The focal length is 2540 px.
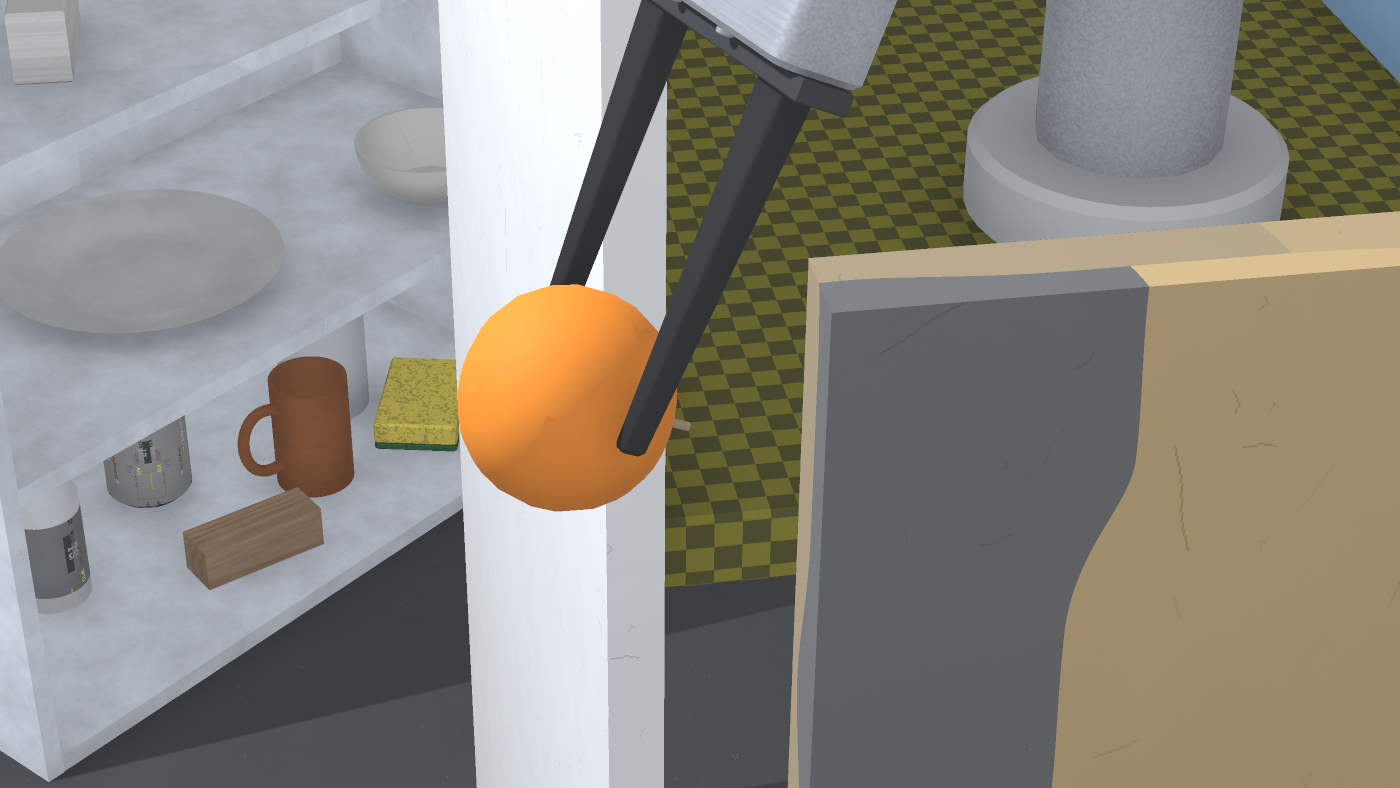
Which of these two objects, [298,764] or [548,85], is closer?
[548,85]

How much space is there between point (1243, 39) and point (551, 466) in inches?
25.35

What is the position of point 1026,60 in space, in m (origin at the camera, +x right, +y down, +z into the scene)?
(0.151, -0.154, 1.177)

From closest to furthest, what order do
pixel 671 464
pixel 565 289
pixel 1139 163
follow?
pixel 565 289 → pixel 671 464 → pixel 1139 163

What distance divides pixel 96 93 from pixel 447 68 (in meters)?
0.379

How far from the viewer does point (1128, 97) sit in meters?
0.989

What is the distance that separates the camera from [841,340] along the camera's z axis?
1.521 feet

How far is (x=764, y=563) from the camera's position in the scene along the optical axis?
88.7 cm

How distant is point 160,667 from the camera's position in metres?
1.982

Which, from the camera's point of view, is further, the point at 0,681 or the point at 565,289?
the point at 0,681

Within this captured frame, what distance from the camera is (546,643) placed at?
3.713 ft

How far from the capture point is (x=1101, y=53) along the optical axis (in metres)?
0.984

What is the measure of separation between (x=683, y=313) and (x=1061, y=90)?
40.9cm

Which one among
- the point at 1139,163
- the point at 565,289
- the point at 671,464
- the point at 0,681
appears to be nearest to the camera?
the point at 565,289

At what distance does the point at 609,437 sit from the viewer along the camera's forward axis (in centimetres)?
65.6

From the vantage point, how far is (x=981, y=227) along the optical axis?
3.393 feet

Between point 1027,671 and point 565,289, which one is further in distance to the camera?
point 565,289

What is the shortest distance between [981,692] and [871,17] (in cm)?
17.7

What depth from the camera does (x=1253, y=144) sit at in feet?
3.389

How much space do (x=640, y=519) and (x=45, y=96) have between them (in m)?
1.004

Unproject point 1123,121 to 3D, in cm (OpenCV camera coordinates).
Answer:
(16.6, -10.7, 99.5)

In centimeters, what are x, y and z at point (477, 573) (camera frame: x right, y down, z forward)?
(-14.0, 11.3, 160.0)

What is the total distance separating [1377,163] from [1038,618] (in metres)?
0.645
